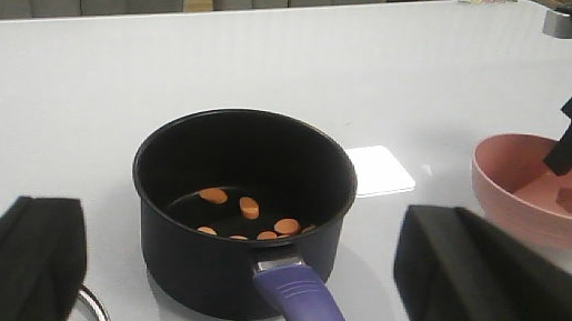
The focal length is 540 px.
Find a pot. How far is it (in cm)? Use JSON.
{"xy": [268, 158], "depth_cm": 49.5}
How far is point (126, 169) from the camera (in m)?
0.54
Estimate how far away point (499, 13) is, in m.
1.04
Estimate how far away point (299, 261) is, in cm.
35.0
